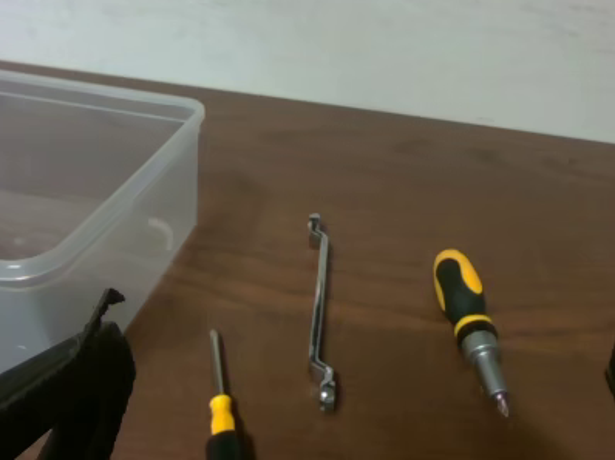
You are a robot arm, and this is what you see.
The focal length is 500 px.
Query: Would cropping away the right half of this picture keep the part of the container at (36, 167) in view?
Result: yes
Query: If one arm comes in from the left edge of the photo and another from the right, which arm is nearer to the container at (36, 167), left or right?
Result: left
